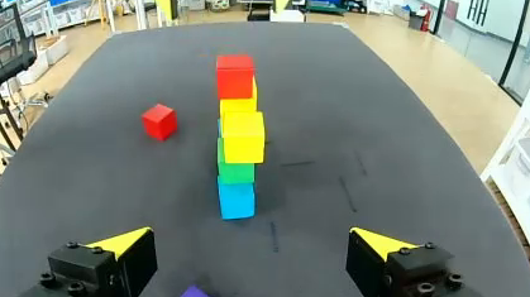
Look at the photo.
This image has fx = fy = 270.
To grasp the yellow cube @ (243, 128), the gripper must open about 31 mm.
The distance between the camera and the red cube @ (158, 119) comes out to 305 mm.
